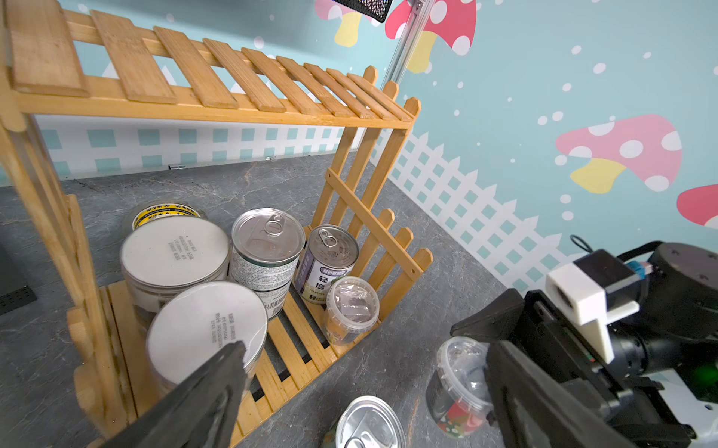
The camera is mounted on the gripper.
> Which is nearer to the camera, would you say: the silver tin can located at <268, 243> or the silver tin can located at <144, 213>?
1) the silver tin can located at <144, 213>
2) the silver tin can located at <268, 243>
2) the silver tin can located at <268, 243>
